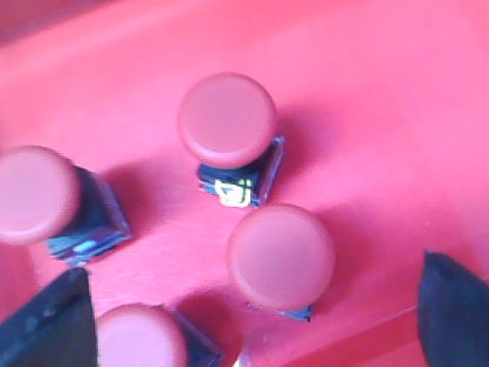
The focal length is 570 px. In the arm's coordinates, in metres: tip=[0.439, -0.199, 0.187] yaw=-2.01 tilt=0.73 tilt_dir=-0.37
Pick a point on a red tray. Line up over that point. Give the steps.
Red tray: at (432, 29)
Where the gripper would land: (287, 343)
Error right in the picture: about 0.081 m
Error up in the picture: about 0.154 m
Picture right, in the arm's axes = (cos(yaw), sin(yaw)) = (cos(-2.01), sin(-2.01)) = (-0.425, -0.905)
Picture up, in the arm's axes = (-sin(yaw), cos(yaw)) = (0.905, -0.425)
Move = error right * picture right + error up * picture up = 0.081 * (-0.425, -0.905) + 0.154 * (0.905, -0.425) = (0.105, -0.139) m
Goal = tip + move = (0.439, -0.199) + (0.105, -0.139) = (0.544, -0.338) m
Length of the move = sqrt(0.105^2 + (-0.139)^2) = 0.174 m
Lined up to begin with (within 0.02 m)? 0.174 >= 0.02, so no
